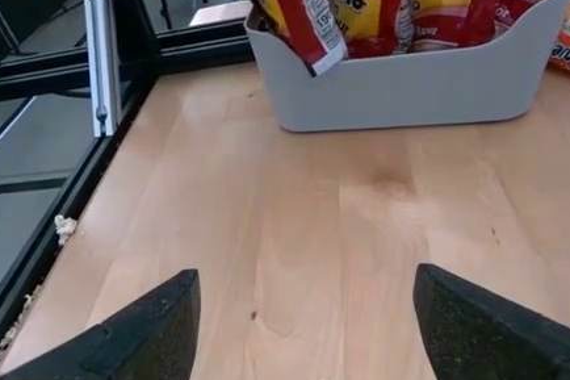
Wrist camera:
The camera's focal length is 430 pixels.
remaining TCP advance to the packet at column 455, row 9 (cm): 19.8
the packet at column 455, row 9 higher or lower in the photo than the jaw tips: higher
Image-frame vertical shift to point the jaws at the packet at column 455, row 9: up
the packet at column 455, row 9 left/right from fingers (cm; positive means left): -10.7
